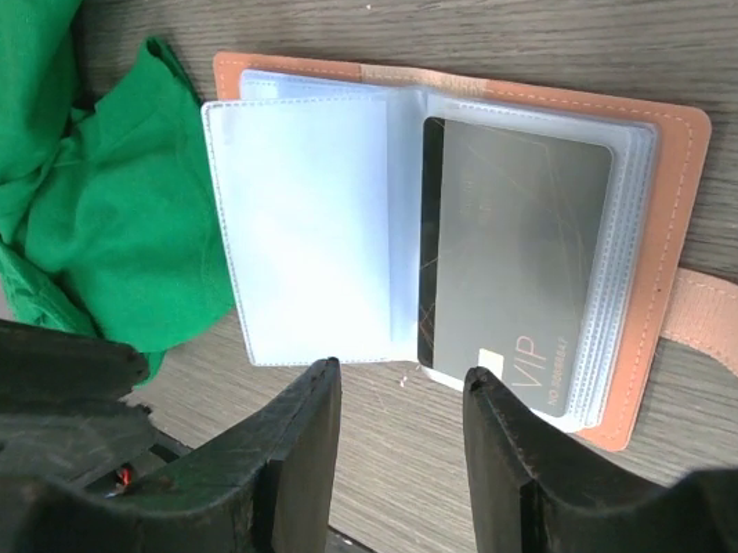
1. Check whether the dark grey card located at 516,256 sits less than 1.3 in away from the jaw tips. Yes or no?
No
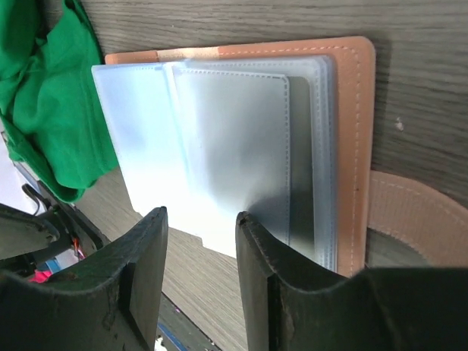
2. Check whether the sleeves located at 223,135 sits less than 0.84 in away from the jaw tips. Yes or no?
No
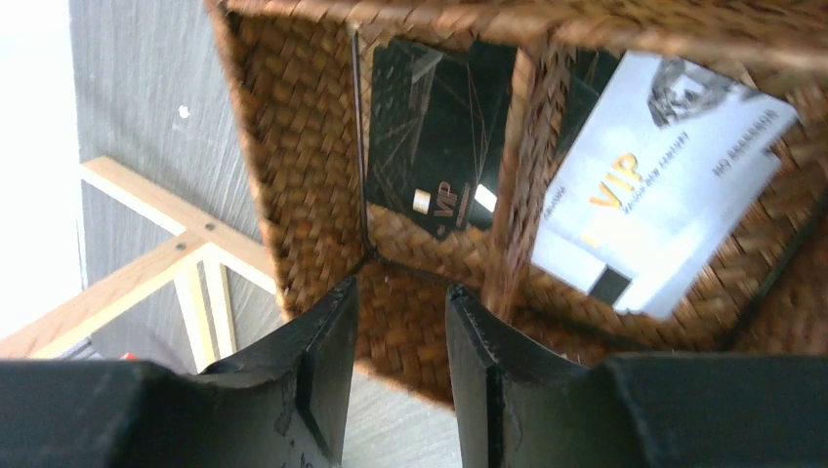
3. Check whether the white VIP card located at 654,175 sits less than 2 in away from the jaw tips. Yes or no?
No
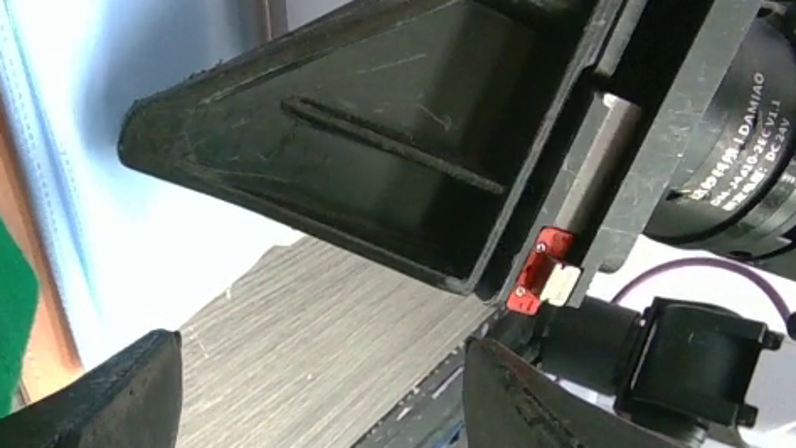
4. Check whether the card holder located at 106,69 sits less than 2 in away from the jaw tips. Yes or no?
No
